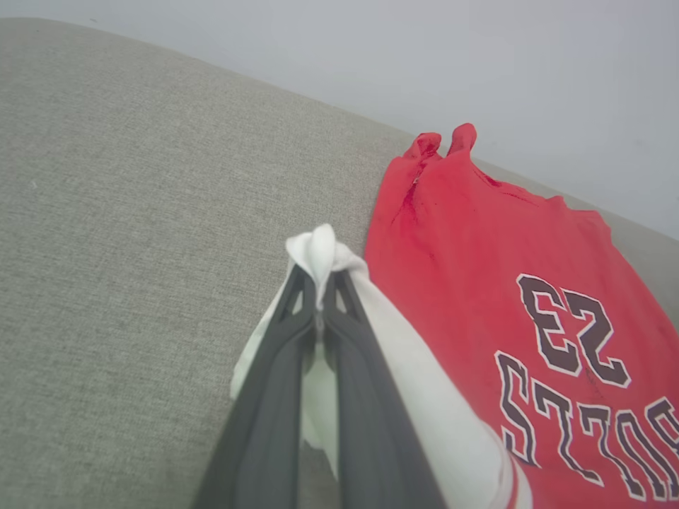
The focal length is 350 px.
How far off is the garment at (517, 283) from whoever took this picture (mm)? around 283 mm
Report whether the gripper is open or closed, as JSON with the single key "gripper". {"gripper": "closed"}
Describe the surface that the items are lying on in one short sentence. The items are on a grey, fabric-like surface.
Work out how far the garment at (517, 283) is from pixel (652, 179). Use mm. around 612 mm
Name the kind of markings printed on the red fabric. dark letters and numbers outlined in white
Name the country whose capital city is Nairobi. Kenya
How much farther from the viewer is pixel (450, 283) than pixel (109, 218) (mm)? around 50 mm
